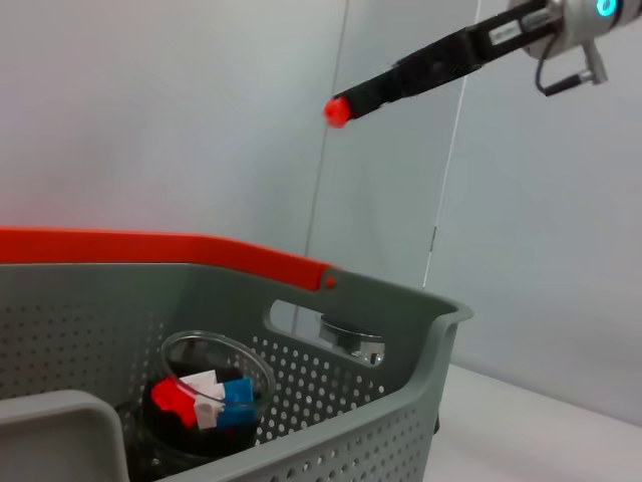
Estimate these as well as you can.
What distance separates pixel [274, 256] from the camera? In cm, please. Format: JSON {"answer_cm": 49.4}
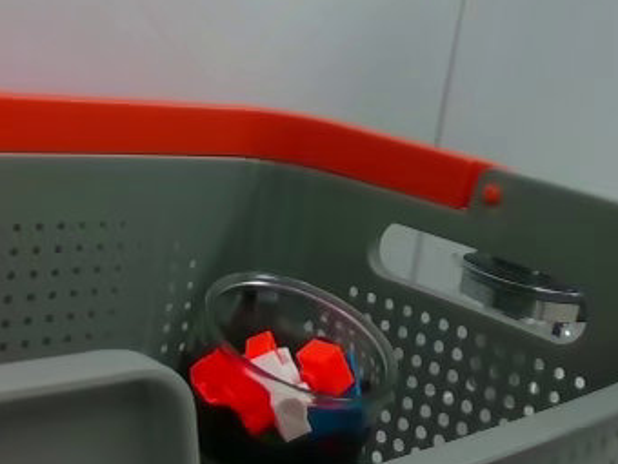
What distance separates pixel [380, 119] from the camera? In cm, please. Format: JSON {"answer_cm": 63.9}
